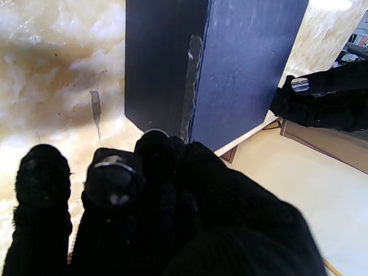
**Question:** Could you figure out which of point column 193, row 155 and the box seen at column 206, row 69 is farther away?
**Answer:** the box seen at column 206, row 69

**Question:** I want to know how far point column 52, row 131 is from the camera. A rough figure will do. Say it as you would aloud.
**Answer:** one hundred seventy-eight millimetres

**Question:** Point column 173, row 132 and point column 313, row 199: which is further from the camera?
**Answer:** point column 313, row 199

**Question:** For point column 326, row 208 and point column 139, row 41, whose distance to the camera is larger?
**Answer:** point column 326, row 208

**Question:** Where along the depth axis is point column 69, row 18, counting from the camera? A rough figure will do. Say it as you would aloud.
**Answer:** one hundred thirty-nine millimetres

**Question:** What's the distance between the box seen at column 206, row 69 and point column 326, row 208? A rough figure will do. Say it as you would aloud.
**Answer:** five hundred six millimetres

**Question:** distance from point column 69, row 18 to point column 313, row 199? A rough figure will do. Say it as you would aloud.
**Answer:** five hundred seventy-four millimetres

